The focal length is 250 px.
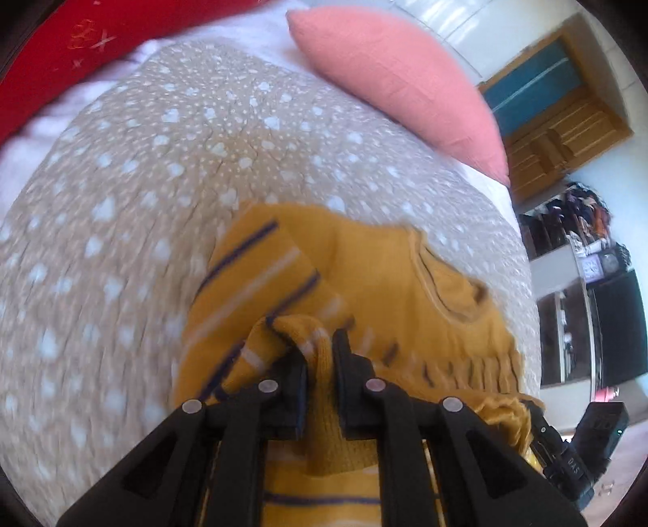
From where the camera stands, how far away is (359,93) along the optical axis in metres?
0.27

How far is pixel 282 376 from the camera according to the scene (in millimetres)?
86

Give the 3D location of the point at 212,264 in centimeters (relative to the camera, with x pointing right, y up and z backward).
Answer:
(-5.9, 0.4, -12.7)

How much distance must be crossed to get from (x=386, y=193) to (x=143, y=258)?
225 millimetres

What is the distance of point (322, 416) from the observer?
9.2 cm

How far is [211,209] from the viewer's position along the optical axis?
0.505ft

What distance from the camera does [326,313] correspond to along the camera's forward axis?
0.484ft

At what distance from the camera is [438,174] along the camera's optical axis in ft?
1.07

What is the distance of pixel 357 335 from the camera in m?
0.16

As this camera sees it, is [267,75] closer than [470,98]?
Yes

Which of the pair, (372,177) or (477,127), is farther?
(477,127)

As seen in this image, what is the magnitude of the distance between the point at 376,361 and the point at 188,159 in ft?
0.64

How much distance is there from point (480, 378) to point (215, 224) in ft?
0.98

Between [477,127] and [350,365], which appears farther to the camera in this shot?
[477,127]

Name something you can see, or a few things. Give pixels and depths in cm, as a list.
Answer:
- dotted beige bedspread (161, 161): 14.0 cm
- pink pillow (397, 81): 23.5 cm
- mustard striped sweater (364, 264): 19.3 cm

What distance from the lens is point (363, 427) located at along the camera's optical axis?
6.5cm

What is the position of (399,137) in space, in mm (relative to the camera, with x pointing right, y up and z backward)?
(112, 190, -305)

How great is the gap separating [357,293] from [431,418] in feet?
0.39
